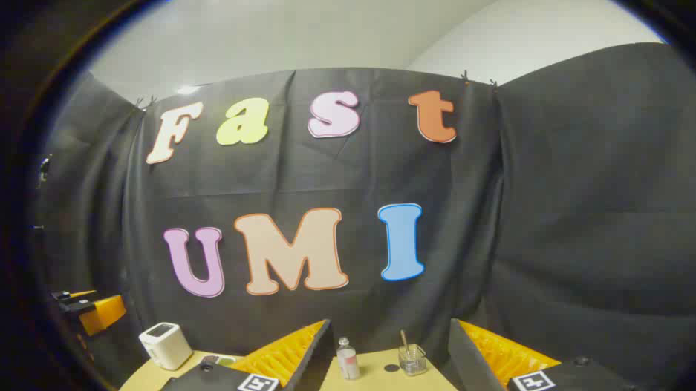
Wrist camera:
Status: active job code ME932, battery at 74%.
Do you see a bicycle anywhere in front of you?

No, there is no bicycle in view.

Out of point (375, 65) and the small bottle located at (348, 360), which is closer in?

The small bottle located at (348, 360).

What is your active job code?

It's ME932.

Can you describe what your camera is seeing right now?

I see a black curtain decorated with colourful letters, with gripper jaws with yellow-orange inner surfaces in front of a table holding a few small items.

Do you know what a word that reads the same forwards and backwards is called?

It is called a palindrome.

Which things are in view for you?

I can see large letters on black fabric, gripper jaws, a small clear bottle, a glass container with a stick in it, a white object and a table.

